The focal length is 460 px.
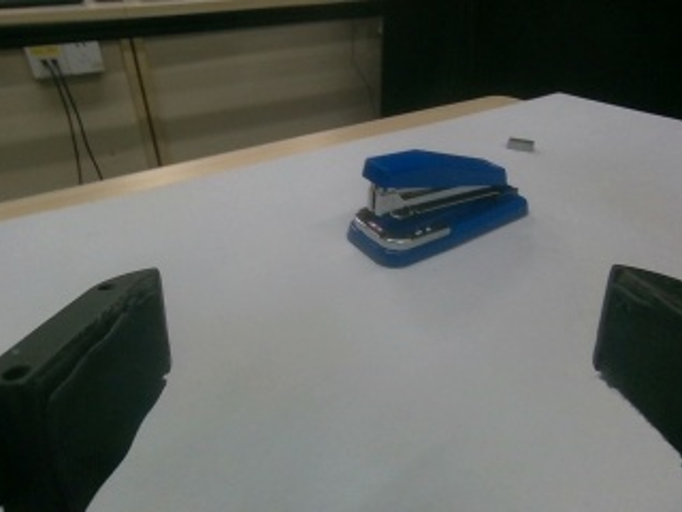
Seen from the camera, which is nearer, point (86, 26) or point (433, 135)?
point (433, 135)

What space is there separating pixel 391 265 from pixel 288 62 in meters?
1.46

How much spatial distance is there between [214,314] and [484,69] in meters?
1.20

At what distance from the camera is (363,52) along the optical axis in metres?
1.73

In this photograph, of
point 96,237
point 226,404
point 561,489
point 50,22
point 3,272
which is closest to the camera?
point 561,489

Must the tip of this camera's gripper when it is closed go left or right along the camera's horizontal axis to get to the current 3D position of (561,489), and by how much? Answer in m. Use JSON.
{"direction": "right", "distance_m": 0.073}

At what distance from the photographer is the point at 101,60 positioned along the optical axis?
48.63 inches

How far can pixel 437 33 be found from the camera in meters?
1.28

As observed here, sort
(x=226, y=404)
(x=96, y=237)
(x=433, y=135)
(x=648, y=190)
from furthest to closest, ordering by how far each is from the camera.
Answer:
(x=433, y=135), (x=648, y=190), (x=96, y=237), (x=226, y=404)

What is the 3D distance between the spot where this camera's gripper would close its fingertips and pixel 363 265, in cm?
17.8

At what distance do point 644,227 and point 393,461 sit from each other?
26.5 cm

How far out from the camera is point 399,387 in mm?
210

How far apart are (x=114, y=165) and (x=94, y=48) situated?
0.33 metres

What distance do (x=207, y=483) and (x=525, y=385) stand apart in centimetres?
14.2

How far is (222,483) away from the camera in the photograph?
172 millimetres

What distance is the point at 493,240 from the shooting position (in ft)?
1.04

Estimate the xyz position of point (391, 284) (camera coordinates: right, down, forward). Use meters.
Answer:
(0.029, 0.017, 0.274)

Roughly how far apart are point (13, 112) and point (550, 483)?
4.659ft

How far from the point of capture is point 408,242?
0.29m

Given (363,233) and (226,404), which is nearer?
(226,404)

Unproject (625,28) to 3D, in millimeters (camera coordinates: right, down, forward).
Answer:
(545, -435, 886)

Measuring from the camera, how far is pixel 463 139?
48.5cm

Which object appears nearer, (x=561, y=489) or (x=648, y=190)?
(x=561, y=489)

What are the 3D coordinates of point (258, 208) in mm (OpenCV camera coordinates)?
(-64, -37, 358)

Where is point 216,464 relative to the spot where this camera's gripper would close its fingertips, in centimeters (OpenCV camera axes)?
(-5.7, 7.3, 6.5)

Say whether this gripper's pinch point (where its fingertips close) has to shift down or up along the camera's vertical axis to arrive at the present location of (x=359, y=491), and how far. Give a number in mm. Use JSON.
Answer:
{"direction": "down", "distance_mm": 79}

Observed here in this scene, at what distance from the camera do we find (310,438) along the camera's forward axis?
188mm
